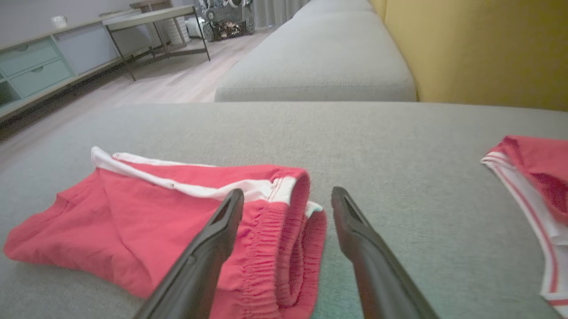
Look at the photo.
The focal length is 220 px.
Between pixel (348, 233) and pixel (188, 32), the object deeper in the scene is pixel (188, 32).
Pixel (475, 270) is at a depth of 152 mm.
Pixel (510, 303) sits 135 mm from the camera.
The scene depth at pixel (416, 12) is 627 mm.
